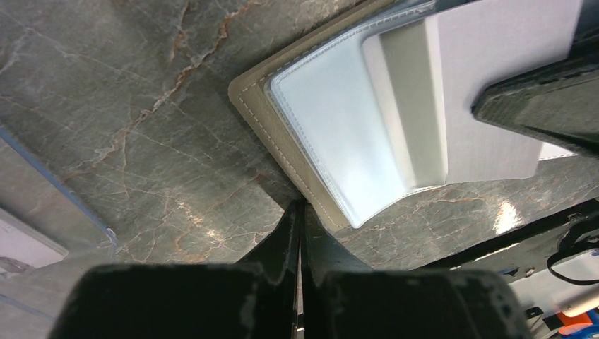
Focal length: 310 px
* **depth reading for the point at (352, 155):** 124 millimeters
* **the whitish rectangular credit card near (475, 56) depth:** 96 millimeters
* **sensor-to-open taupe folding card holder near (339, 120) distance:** 110 millimeters
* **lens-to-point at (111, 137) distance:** 98 millimeters
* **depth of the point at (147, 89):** 90 millimeters
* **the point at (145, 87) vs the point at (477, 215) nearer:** the point at (145, 87)
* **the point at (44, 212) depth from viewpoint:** 109 millimeters
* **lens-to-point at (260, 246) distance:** 92 millimeters
